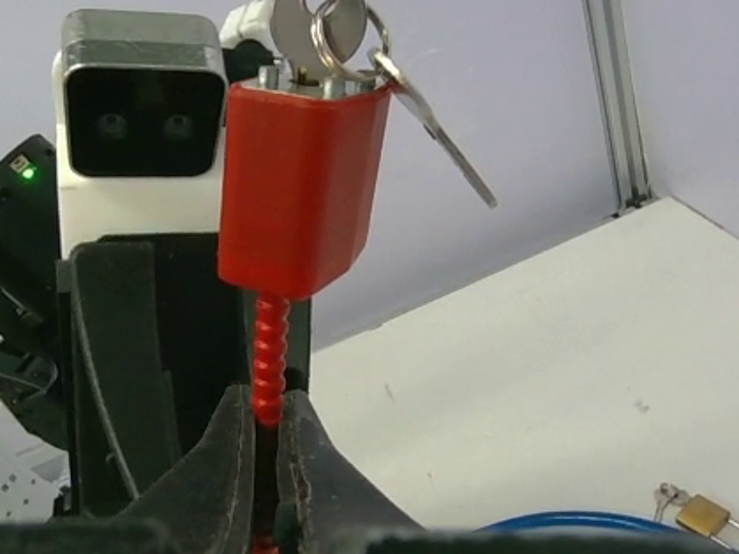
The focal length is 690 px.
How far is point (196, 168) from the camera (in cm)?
20.0
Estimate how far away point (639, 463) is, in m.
0.597
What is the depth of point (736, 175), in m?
0.699
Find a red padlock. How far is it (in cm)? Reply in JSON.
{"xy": [300, 147], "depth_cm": 9.8}
